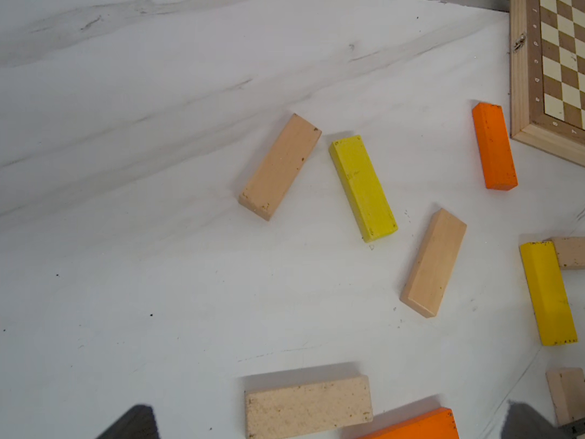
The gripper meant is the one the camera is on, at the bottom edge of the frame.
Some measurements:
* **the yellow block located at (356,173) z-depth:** 318 millimetres
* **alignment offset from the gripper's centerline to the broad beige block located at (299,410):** Left: 22 millimetres, then down: 132 millimetres
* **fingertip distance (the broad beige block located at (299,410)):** 170 millimetres
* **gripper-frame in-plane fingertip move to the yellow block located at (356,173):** Right: 21 millimetres, then down: 21 millimetres
